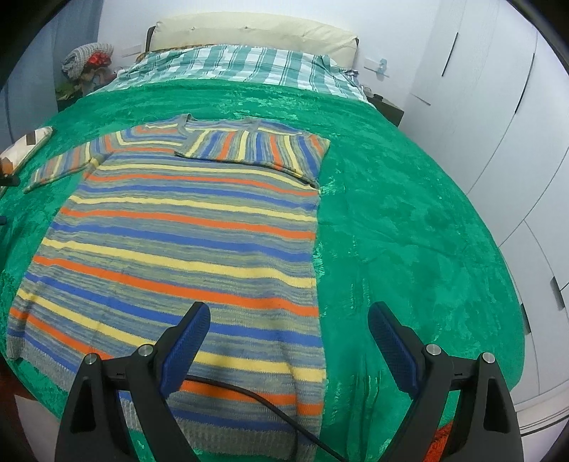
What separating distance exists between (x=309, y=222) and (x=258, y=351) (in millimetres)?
151

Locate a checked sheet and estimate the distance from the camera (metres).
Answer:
(242,64), 0.975 metres

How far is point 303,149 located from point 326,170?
55 millimetres

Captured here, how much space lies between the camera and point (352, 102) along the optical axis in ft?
2.538

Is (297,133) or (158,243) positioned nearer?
(158,243)

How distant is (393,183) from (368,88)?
1.636 m

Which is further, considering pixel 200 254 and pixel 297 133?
pixel 297 133

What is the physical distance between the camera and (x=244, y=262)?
200mm

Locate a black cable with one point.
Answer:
[270, 401]

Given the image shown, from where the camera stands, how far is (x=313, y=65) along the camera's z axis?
42.37 inches

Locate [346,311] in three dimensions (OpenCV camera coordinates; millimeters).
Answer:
(56, 62, 194)

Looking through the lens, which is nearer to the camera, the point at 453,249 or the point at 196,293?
the point at 196,293

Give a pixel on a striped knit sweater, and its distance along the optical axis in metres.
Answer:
(185, 242), 0.203 metres

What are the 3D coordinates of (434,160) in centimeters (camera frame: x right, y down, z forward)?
(103.1, -59.0, 118.5)

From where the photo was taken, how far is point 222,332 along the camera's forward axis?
0.159 metres

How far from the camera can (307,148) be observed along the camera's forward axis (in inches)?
14.18

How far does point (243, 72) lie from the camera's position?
945 mm

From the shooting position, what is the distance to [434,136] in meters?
1.162

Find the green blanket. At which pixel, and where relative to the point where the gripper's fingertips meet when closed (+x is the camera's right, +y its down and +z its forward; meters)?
(408, 231), offset (0.180, -0.057, 0.159)

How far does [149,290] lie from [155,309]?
0.019m

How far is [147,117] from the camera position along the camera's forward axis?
1.318 feet
